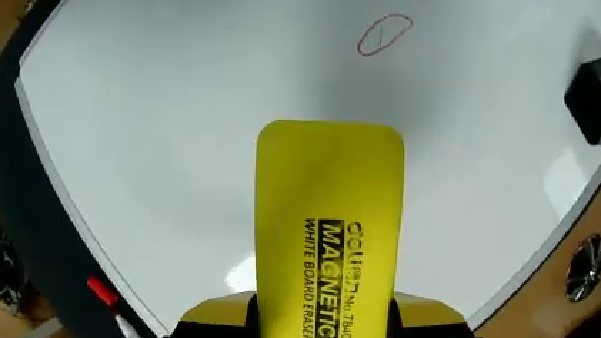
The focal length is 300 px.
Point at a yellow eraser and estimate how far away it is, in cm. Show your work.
Position in the image: (330, 177)
Endpoints: (256, 260), (396, 260)
Apparent size = 396 − 256 = 140 px
Actual size ≈ 4.3 cm
Distance = focal length × actual size ÷ apparent size = 300 × 4.3 ÷ 140 = 9.2 cm
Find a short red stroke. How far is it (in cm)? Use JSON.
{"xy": [390, 27], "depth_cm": 23.3}
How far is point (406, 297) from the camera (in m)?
0.09
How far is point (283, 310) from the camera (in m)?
0.09
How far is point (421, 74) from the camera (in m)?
0.23
